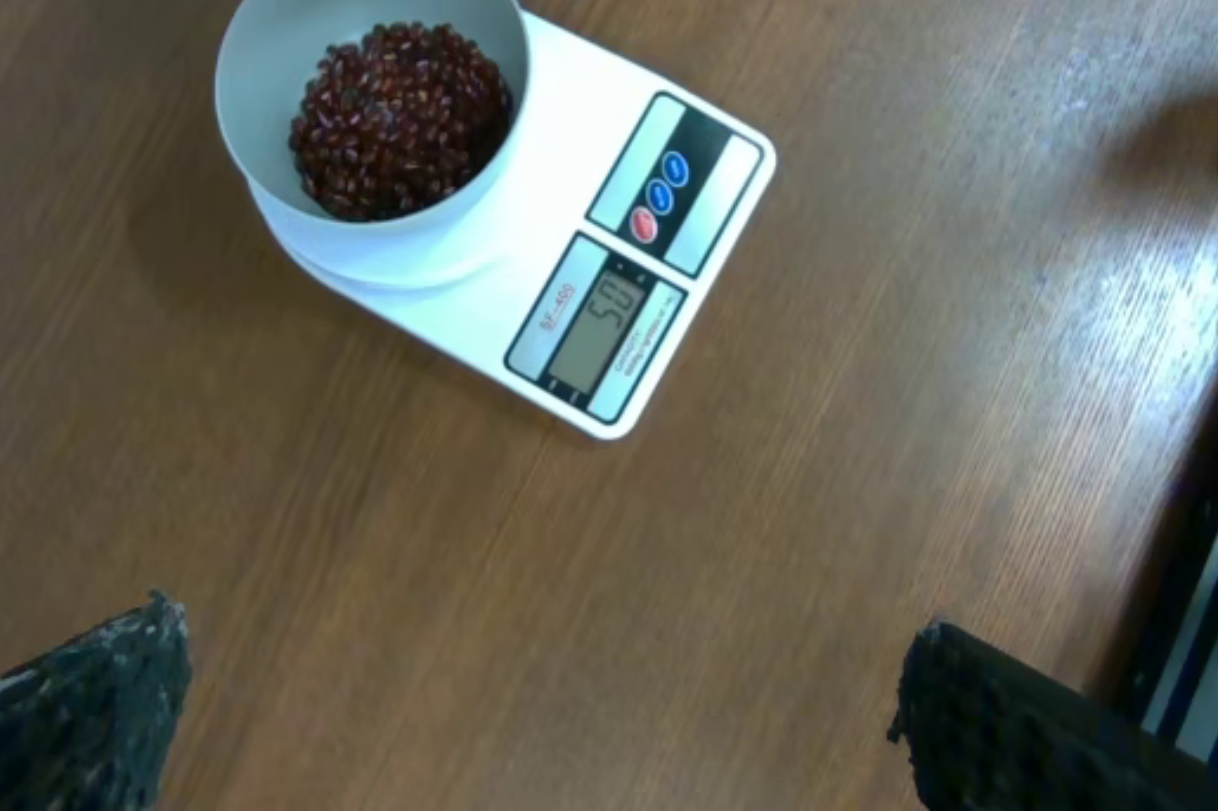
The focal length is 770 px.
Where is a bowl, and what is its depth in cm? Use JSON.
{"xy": [315, 3], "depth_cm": 31.1}
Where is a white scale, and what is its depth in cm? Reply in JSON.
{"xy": [620, 199], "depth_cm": 33.7}
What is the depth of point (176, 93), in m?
0.39
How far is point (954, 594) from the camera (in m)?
0.33
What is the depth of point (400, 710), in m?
0.34
